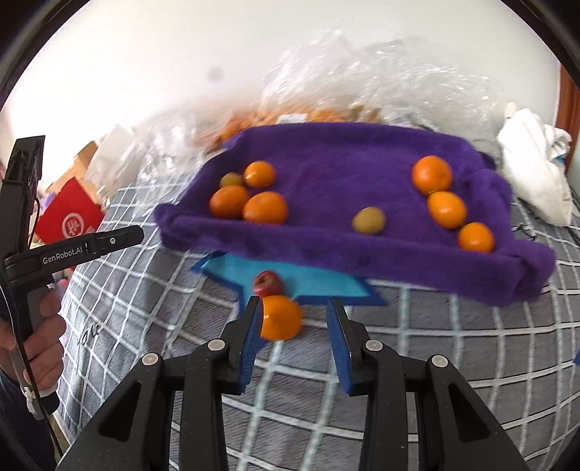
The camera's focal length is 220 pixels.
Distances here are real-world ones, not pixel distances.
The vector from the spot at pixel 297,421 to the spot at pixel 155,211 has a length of 23.4 cm.
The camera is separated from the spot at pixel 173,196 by 29.6 cm.
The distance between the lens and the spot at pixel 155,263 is 21.1 cm.
